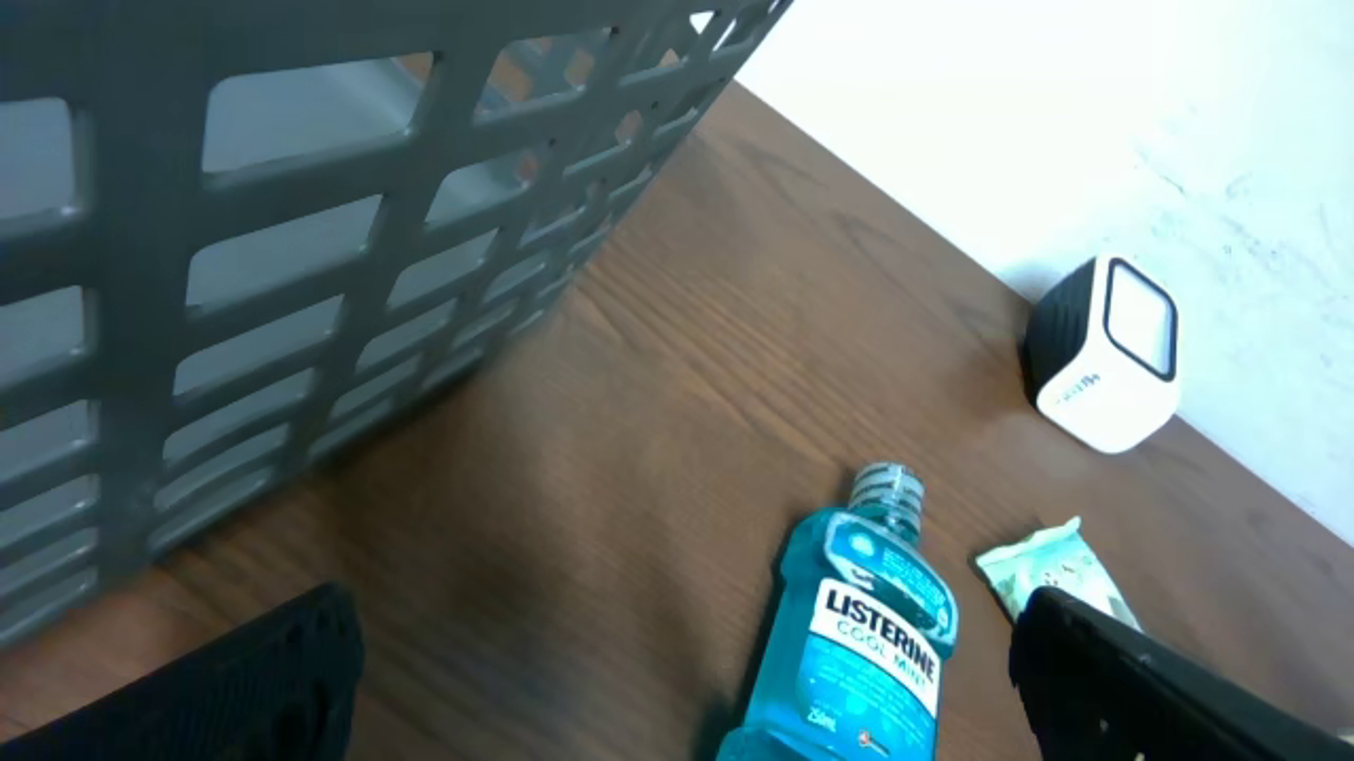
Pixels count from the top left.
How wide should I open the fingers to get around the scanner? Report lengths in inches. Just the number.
5
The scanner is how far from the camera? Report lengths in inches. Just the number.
18
